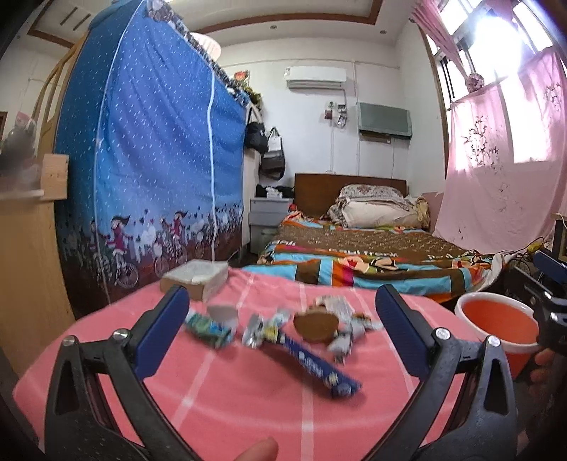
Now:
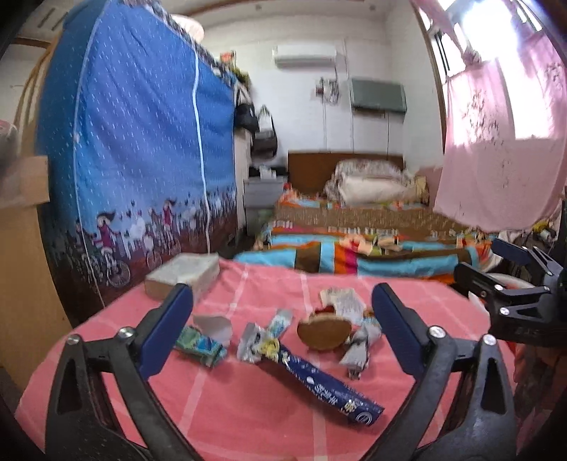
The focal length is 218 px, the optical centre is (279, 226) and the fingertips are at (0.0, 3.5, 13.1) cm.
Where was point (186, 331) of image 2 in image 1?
[200, 318]
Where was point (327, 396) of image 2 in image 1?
[314, 370]
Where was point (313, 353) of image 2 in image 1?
[306, 343]
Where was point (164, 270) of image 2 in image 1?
[178, 271]
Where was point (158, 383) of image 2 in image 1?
[173, 359]
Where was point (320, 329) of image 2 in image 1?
[313, 322]
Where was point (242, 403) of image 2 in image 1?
[243, 377]
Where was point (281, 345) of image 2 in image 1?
[279, 330]
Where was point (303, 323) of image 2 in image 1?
[299, 316]
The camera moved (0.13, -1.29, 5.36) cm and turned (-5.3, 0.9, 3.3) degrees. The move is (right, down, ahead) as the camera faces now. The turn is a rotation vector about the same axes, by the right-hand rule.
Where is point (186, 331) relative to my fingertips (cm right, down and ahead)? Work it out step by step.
Same point in image 1: (200, 318)
Lens distortion: too large to triangulate
Estimated depth ≈ 18.3 cm
Right of the camera ≈ -9.1 cm
Down from the camera ≈ 10.4 cm
From the fingertips = (right, down, depth) - fingertips = (-9.1, 10.4, 18.3) - (0.0, 3.5, 13.1) = (-9.1, 6.9, 5.2) cm
Between the fingers? no
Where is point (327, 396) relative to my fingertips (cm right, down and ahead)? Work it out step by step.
Same point in image 1: (314, 370)
Lens distortion: too large to triangulate
Estimated depth ≈ 11.7 cm
Right of the camera ≈ 3.4 cm
Down from the camera ≈ 12.1 cm
From the fingertips = (right, down, depth) - fingertips = (3.4, 12.1, 11.7) - (0.0, 3.5, 13.1) = (3.4, 8.6, -1.4) cm
Between the fingers? no
